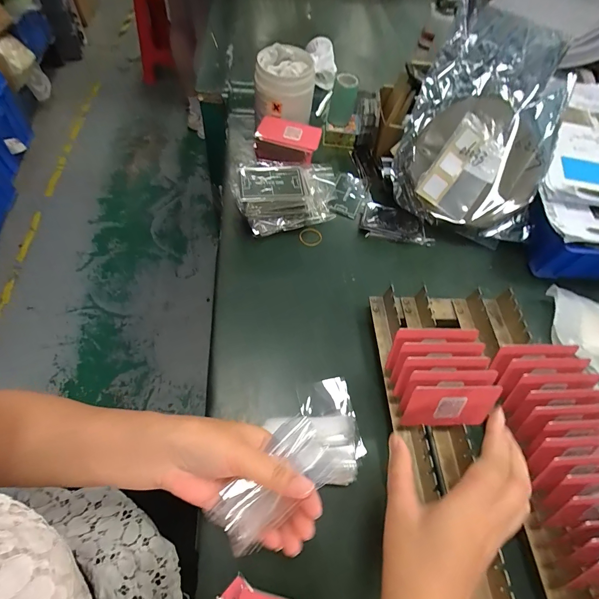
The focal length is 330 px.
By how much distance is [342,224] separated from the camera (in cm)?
51.3

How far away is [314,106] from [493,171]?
13.11 inches

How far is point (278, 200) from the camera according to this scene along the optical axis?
444 millimetres

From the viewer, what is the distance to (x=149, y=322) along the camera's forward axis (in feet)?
3.920

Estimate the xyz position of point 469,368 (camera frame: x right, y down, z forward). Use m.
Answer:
(0.162, 0.069, 0.321)

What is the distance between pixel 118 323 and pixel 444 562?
4.026ft

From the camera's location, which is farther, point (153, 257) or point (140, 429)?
point (153, 257)

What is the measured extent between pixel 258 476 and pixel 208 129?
0.684m

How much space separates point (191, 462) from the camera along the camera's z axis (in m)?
0.234

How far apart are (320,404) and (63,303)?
1.248 m

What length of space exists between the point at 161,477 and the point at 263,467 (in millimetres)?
80

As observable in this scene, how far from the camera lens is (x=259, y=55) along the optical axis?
53.4 cm

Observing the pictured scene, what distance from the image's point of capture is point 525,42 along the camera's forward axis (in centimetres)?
48.3

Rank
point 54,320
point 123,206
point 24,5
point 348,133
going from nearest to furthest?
point 348,133 < point 54,320 < point 123,206 < point 24,5

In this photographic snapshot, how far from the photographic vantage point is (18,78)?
1549 mm

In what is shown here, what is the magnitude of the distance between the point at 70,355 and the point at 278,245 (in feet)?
3.415

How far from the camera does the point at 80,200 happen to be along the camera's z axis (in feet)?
4.935

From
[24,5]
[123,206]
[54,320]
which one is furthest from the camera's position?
[24,5]

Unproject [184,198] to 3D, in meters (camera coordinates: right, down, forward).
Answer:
(-0.548, -0.468, 1.563)

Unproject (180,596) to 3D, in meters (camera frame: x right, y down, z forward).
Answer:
(-0.136, 0.337, 0.337)

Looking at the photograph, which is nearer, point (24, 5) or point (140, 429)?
point (140, 429)

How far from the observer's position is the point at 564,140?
21.46 inches

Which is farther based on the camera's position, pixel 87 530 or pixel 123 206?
pixel 123 206
